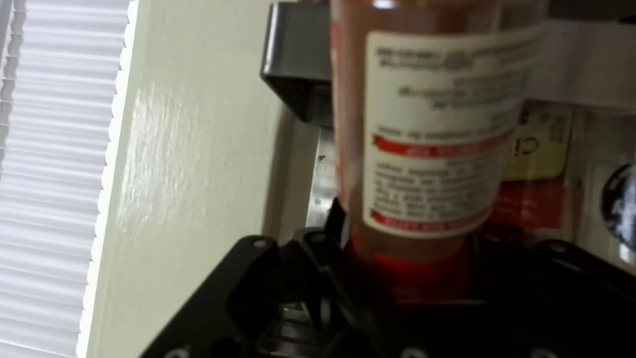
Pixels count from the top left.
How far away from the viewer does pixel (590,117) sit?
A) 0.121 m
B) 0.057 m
A)
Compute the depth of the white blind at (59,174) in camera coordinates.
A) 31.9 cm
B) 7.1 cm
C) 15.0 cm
A)
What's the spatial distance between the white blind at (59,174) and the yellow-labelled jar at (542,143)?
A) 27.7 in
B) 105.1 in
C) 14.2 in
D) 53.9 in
C)
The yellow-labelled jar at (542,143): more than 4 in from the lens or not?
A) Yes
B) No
A)
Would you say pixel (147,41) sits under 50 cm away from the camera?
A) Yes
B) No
A)
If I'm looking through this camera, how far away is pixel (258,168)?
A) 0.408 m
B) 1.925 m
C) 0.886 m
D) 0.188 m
D)
